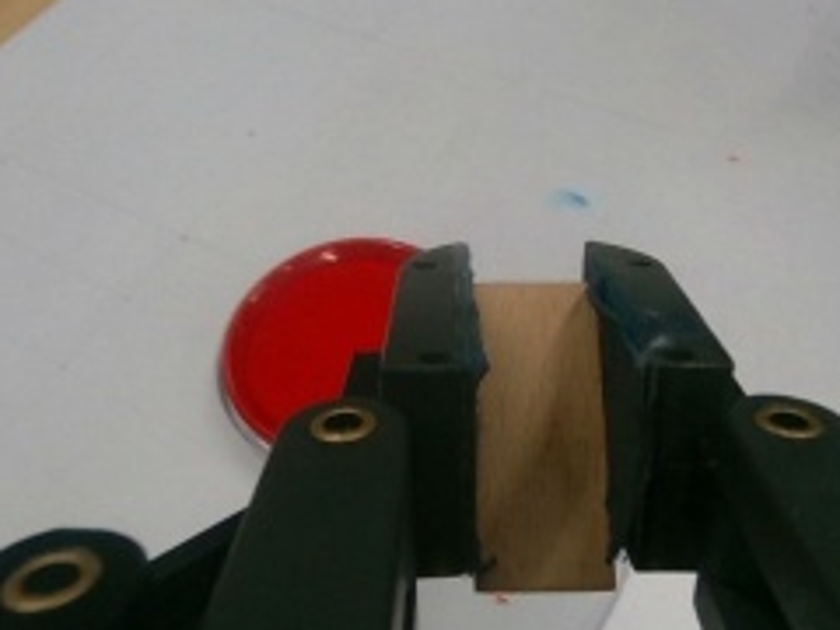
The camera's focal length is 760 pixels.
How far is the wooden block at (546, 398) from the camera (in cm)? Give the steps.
True size ≈ 3.9 cm
Opposite edges: (546, 285), (546, 589)
Size in the image = 589 − 285 = 304 px
Distance from the camera = focal length × true size ÷ size in the image = 760 × 3.9 ÷ 304 = 9.8 cm
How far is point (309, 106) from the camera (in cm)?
30.0
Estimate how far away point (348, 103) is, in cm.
30.0
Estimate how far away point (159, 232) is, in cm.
27.3
